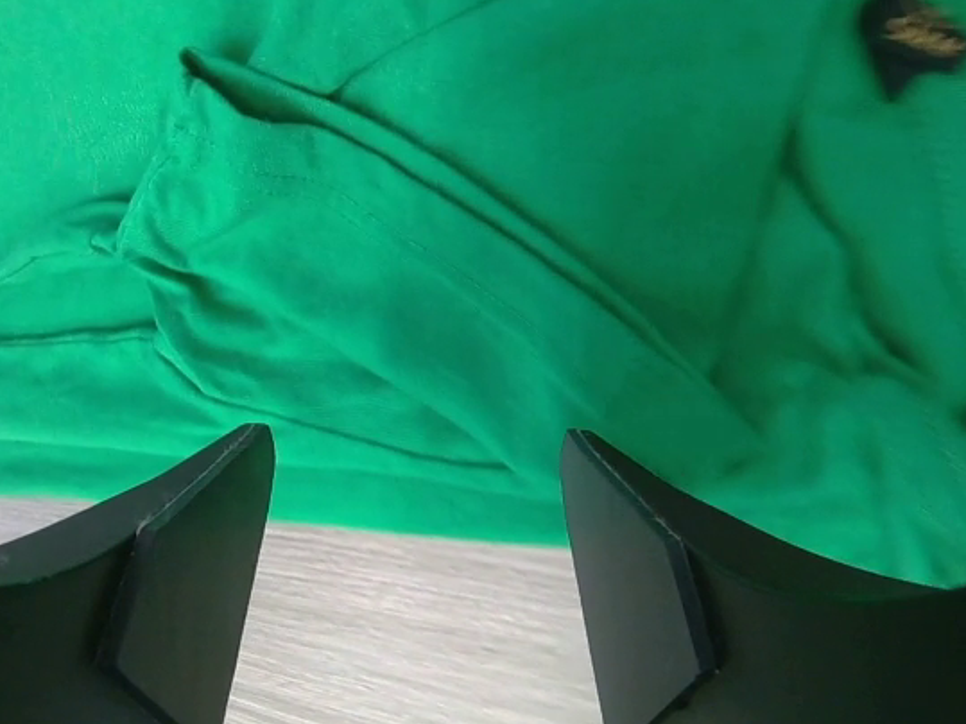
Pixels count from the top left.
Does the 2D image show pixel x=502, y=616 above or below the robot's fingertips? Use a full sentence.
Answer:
In the 2D image, pixel x=502, y=616 is below the robot's fingertips.
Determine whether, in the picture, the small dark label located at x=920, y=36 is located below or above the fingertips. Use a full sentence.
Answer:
The small dark label located at x=920, y=36 appears above the fingertips in the picture.
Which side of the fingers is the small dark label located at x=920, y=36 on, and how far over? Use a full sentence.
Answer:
Measured left/right from the fingertips, the small dark label located at x=920, y=36 sits 0.089 m right.
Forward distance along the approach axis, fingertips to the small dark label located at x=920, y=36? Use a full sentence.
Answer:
Counting only the direction the gripper points, the small dark label located at x=920, y=36 is ahead of the jaw tips by 0.040 m.
